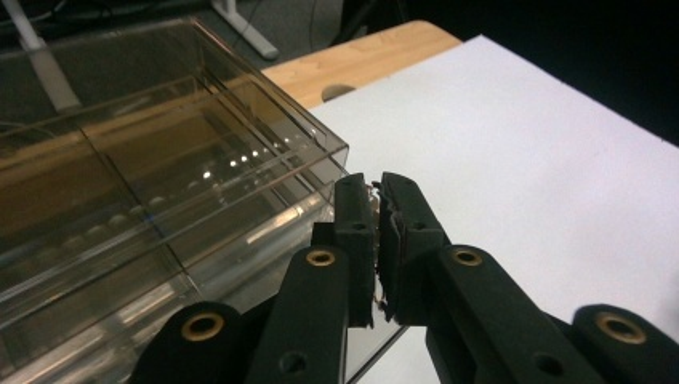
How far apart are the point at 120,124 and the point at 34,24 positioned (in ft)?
5.424

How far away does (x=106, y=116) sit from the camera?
0.667 feet

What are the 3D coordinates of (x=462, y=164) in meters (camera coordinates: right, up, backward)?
(0.111, 0.026, -0.316)

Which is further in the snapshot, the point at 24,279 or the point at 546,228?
the point at 546,228

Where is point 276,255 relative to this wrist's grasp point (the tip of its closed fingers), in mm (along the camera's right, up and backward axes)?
(-42, -25, -65)

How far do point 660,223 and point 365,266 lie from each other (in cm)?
36.3

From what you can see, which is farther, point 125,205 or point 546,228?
point 546,228

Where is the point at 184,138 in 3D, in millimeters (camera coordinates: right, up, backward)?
(-109, 38, -244)

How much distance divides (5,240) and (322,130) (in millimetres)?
202

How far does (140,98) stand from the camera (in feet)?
0.687

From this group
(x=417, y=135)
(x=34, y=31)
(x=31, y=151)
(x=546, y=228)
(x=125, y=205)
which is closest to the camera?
(x=31, y=151)

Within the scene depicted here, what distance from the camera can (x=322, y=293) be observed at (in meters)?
0.063

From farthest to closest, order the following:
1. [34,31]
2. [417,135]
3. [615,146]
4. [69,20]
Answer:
[69,20] → [34,31] → [615,146] → [417,135]

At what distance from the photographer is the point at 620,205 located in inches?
12.43

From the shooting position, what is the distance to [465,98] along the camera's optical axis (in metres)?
0.383

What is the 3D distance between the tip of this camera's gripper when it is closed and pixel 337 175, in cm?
4.7

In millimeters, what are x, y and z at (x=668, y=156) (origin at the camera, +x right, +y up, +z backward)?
(359, 40, -377)

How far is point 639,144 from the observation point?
381mm

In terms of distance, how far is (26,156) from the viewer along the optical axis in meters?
0.192

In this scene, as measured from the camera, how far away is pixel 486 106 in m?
0.379

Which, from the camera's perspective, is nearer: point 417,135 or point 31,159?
point 31,159

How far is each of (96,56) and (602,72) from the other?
823 millimetres

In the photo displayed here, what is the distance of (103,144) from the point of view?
0.701 ft

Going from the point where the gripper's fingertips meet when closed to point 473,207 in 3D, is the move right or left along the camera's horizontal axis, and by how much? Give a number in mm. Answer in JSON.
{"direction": "right", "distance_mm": 100}

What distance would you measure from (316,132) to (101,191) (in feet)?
0.542

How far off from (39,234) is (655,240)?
0.460 m

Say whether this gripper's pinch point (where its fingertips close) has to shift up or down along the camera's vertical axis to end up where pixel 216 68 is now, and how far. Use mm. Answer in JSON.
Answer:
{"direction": "up", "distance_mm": 80}
